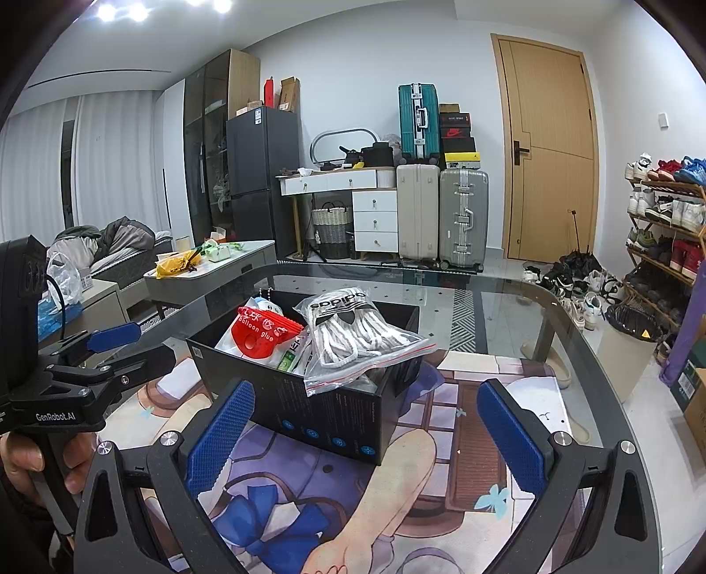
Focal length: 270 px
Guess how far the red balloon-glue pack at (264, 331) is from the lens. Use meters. approx. 0.196 m
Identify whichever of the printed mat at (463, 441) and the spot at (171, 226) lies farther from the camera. the spot at (171, 226)
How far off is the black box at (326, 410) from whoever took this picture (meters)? approx. 0.162 m
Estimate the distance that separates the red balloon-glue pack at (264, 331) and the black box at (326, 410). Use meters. approx. 0.078 m
